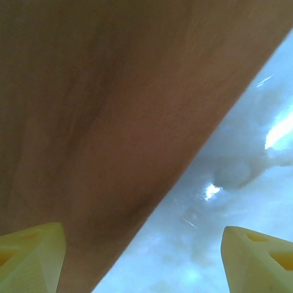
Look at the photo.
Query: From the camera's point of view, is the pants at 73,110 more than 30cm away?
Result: No
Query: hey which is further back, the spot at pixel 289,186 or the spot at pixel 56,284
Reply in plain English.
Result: The spot at pixel 289,186 is the farther one.
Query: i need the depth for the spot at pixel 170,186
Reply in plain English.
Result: Estimated at 11.6cm.
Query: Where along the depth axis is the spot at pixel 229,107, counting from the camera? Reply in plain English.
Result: That's 9.9cm.
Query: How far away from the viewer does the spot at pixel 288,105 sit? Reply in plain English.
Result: The spot at pixel 288,105 sits about 9.7cm away.
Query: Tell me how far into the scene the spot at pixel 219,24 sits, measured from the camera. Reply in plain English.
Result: About 8.9cm.
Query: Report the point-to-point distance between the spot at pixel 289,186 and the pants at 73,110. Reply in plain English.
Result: Just about 10.5cm.
